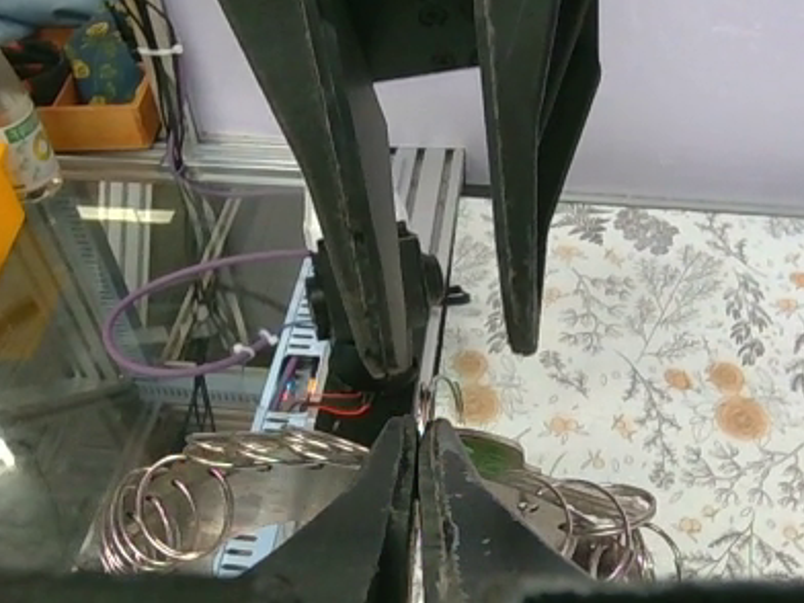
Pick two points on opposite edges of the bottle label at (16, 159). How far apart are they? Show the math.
Real span ≈ 6.3 cm
Opposite edges: (4, 128), (29, 191)
Span in the image = √((29 − 4)² + (191 − 128)²) = 68 px
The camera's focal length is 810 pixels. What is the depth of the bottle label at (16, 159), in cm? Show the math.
Depth = focal length × real span ÷ span in the image = 810 × 6.3 ÷ 68 = 75.0 cm
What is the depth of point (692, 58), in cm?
73.1
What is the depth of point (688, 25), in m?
0.709
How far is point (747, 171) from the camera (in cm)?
81.3
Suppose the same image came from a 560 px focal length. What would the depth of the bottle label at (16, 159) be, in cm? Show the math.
Depth = focal length × real span ÷ span in the image = 560 × 6.3 ÷ 68 = 51.9 cm
